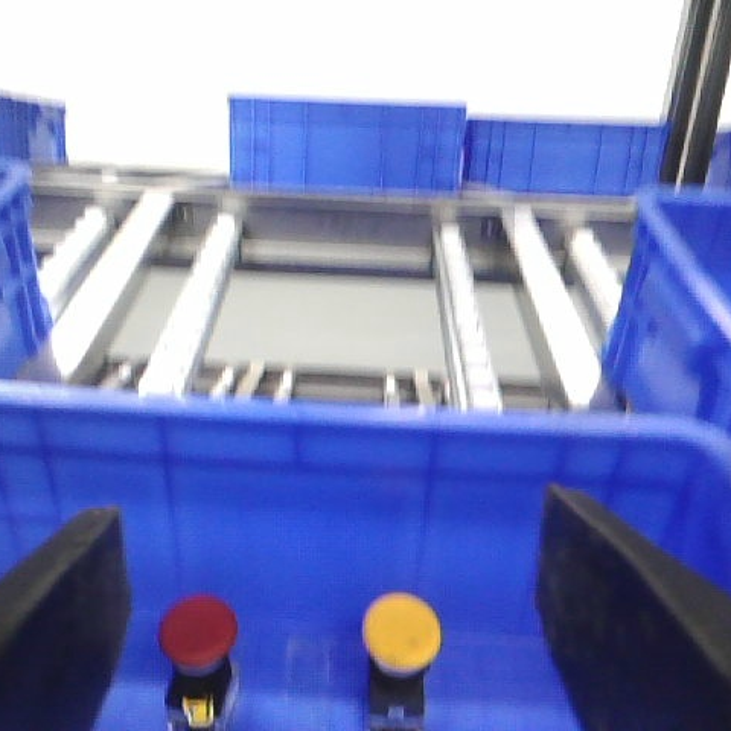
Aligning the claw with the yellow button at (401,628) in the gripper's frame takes 4 cm right and 19 cm down.
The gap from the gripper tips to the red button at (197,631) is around 29 cm.
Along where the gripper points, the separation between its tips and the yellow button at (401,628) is 20 cm.
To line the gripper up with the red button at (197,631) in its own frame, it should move 6 cm left and 19 cm down.
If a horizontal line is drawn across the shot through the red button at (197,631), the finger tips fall above it.
